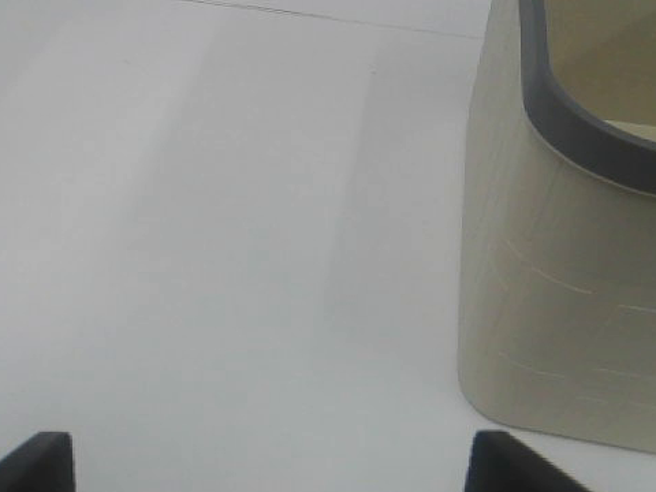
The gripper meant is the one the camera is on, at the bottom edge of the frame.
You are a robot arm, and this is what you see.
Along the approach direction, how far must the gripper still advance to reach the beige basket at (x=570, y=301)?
17.0 centimetres
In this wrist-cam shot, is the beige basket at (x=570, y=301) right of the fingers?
yes
